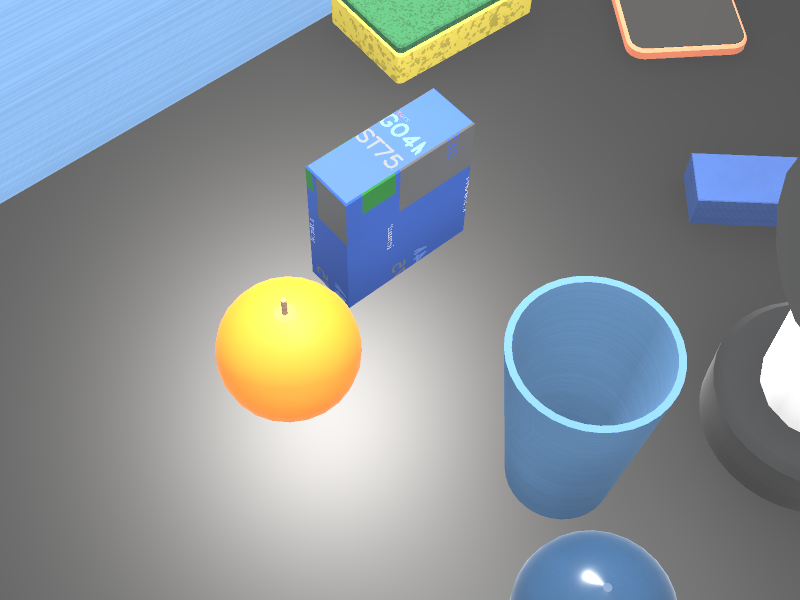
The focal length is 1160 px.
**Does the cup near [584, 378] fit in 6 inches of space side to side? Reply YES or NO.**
YES

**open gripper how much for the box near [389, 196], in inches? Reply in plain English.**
About 3.7 inches across.

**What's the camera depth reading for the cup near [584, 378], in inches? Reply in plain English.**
The depth is 20.1 inches.

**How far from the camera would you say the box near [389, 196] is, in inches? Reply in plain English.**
Approximately 20.8 inches.

